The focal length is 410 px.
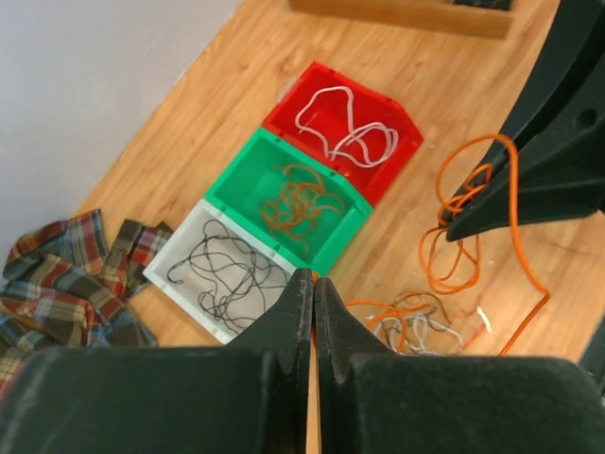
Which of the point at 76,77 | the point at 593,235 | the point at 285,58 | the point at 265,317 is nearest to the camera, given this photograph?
the point at 265,317

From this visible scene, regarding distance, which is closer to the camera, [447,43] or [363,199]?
[363,199]

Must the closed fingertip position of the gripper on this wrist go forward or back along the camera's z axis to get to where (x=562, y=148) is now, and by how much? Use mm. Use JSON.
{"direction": "forward", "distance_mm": 25}

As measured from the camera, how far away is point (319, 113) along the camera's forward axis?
0.612 metres

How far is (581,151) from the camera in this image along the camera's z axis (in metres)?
0.182

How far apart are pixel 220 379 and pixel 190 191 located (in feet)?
2.033

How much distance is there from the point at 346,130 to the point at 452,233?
41.8 centimetres

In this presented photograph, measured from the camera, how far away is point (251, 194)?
23.52 inches

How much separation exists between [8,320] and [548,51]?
69.9cm

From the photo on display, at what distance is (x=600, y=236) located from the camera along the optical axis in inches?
19.35

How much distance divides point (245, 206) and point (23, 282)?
0.351 meters

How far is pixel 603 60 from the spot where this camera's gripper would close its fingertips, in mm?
148

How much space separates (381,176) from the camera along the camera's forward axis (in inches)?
20.82

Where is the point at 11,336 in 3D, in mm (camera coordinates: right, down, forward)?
(-400, 151, 569)

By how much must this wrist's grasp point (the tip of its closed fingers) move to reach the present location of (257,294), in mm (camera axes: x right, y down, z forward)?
(-64, 71, 404)

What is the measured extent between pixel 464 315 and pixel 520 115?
14.20 inches

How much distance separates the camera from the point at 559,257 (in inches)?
19.45

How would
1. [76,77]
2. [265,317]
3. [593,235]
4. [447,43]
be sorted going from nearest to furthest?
[265,317]
[593,235]
[76,77]
[447,43]

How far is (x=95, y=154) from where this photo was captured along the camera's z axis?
63.7 centimetres

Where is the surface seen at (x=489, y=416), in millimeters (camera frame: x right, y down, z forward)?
(14, 15, 31)

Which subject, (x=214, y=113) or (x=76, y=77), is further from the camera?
(x=214, y=113)

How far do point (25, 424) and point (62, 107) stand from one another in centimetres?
63.1

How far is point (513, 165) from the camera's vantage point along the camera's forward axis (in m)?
0.185

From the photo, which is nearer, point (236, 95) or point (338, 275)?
point (338, 275)

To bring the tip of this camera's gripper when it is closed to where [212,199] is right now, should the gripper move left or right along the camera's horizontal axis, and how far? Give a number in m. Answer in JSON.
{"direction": "left", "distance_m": 0.119}

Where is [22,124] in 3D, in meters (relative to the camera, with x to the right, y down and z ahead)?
(-0.354, -0.130, 0.524)

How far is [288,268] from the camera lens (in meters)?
0.487
